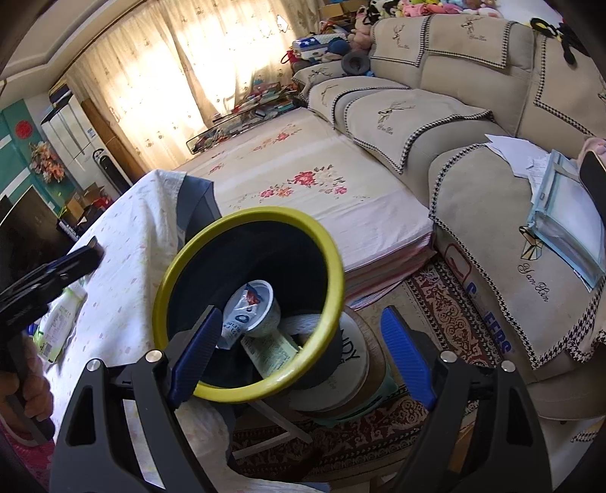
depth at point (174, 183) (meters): 0.43
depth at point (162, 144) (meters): 2.26
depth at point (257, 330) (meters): 0.30
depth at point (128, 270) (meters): 0.24
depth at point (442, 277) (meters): 0.80
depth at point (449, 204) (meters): 0.57
